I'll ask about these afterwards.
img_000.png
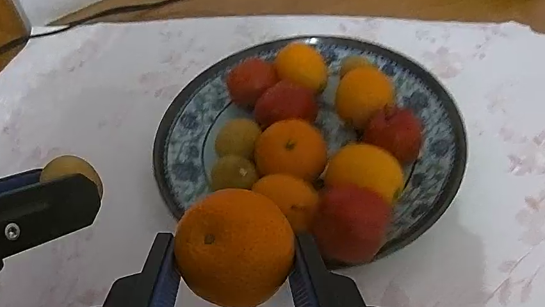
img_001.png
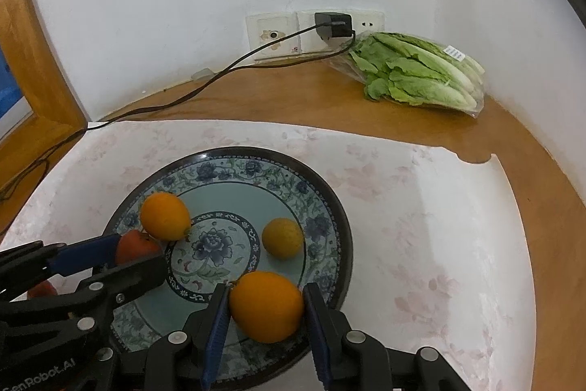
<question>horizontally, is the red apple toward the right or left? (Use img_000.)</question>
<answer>Right</answer>
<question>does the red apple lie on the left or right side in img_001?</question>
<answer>Left</answer>
